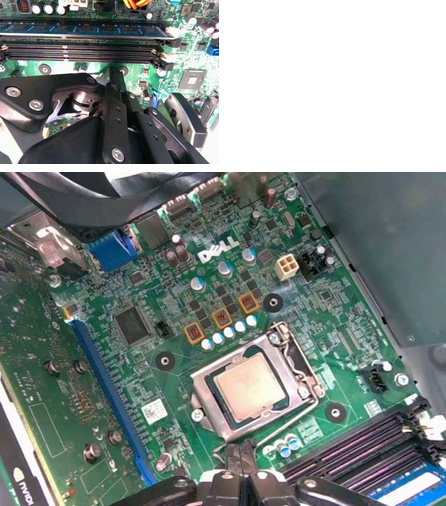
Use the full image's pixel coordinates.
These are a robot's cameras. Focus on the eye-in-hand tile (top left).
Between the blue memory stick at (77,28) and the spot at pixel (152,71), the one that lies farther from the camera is the spot at pixel (152,71).
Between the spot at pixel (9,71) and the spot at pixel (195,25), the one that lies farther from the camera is the spot at pixel (9,71).
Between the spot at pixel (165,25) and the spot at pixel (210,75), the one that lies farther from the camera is the spot at pixel (210,75).
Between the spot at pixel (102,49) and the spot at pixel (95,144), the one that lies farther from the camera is the spot at pixel (102,49).
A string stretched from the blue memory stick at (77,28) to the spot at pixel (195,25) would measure 4 inches.
